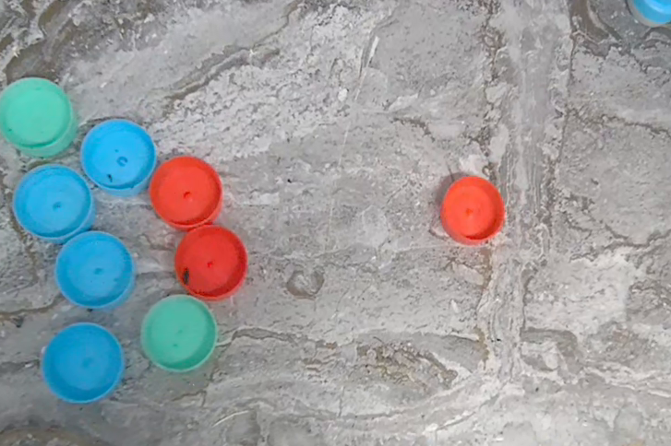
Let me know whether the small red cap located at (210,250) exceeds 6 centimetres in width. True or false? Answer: false
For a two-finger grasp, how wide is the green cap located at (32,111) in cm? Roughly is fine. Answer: 3 centimetres
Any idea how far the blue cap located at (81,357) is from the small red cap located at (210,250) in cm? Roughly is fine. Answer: 6 centimetres
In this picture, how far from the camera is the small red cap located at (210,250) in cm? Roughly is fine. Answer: 23 centimetres
